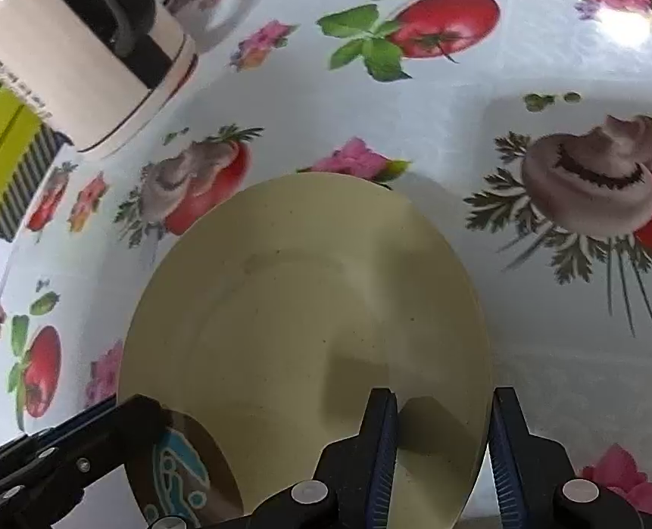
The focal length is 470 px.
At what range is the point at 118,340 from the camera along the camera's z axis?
9.89 inches

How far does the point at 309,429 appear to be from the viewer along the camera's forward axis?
0.142m

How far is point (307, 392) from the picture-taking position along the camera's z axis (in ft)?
0.481

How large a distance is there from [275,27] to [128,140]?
5.78 inches

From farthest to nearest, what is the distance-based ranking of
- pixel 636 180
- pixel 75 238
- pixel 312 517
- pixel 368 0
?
pixel 75 238, pixel 368 0, pixel 636 180, pixel 312 517

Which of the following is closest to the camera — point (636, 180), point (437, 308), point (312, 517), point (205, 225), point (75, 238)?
point (312, 517)

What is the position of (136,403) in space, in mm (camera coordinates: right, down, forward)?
(-74, 50, 161)

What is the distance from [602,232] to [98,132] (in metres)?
0.364

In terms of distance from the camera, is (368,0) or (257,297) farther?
(368,0)

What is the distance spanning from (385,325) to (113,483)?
0.186 m

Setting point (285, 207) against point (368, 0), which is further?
point (368, 0)

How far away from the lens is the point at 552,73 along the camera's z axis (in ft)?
0.607

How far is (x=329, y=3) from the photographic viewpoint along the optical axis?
11.90 inches

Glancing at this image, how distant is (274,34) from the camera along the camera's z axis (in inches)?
12.40

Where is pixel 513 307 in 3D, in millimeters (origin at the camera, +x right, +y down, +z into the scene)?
(64, 15, 151)

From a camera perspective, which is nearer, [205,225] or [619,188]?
[619,188]

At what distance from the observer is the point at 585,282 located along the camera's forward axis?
5.54 inches

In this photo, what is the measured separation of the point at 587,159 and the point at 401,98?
9.8cm

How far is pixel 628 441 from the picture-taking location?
11.3 cm

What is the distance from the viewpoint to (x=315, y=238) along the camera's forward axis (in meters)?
0.158

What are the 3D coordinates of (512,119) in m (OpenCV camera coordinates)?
(0.078, -0.064, 0.184)

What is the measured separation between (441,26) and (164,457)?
9.88 inches

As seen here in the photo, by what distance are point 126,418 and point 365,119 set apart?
173 mm
